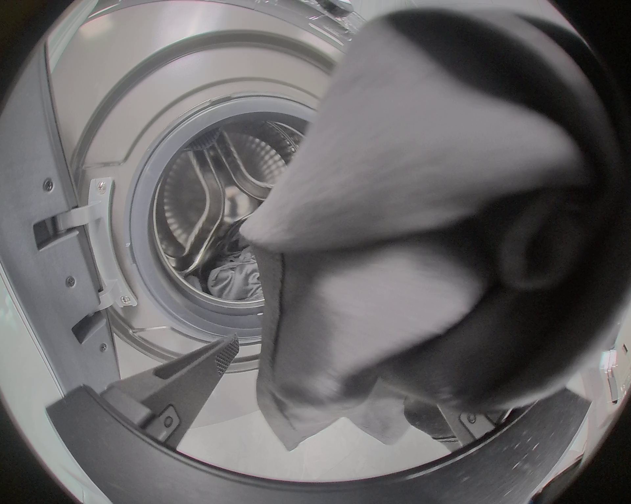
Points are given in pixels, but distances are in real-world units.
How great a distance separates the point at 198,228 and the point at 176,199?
91 millimetres

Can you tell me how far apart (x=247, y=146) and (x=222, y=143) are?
0.220 ft

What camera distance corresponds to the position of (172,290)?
16.2 cm

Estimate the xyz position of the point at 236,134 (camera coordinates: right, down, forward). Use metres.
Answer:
(-0.197, -0.298, 0.357)

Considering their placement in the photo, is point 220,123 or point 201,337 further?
point 201,337

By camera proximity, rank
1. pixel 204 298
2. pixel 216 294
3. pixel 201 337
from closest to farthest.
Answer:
pixel 201 337 < pixel 204 298 < pixel 216 294

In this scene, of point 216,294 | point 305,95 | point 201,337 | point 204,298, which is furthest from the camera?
point 216,294

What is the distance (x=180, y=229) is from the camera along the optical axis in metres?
0.361

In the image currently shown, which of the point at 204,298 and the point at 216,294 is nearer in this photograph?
the point at 204,298

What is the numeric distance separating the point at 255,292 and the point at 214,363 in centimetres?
28.2

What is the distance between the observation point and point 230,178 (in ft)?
1.214

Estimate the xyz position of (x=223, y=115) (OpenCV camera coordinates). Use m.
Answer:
(-0.080, -0.121, 0.115)

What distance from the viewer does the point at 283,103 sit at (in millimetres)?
137

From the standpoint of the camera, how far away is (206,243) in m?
0.402

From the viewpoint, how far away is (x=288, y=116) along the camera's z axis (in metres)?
0.151

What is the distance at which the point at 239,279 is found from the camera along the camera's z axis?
0.332m

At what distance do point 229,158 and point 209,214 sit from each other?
0.476 ft

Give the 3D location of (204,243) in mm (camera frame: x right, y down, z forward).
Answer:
(-287, -21, 400)

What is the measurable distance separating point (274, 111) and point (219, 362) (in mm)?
208

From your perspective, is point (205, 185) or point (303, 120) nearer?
point (303, 120)

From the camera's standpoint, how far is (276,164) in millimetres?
450

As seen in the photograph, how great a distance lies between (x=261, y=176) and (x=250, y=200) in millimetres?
72

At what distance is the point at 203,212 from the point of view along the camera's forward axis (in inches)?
14.57
